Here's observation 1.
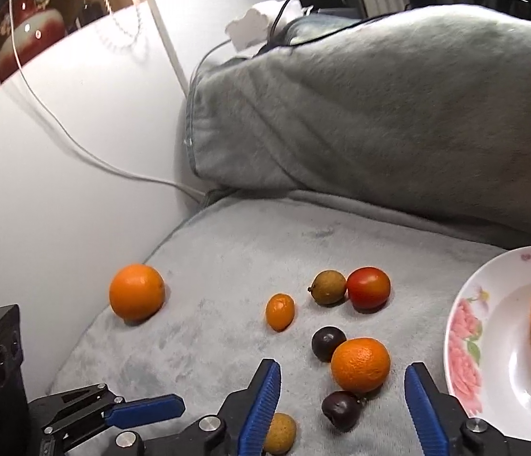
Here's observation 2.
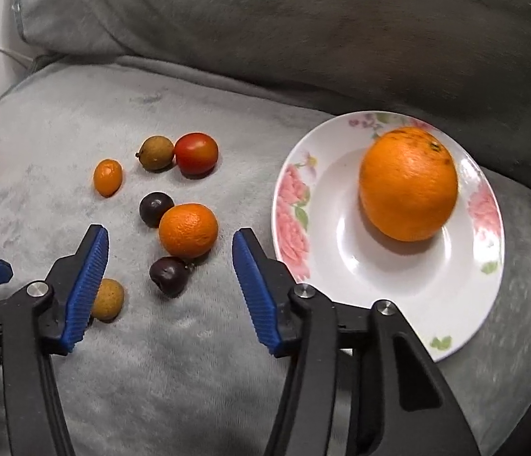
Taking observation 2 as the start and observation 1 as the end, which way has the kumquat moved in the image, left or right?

right

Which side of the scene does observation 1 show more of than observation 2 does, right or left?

left

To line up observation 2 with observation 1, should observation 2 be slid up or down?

down

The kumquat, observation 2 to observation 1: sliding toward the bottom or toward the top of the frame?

toward the bottom

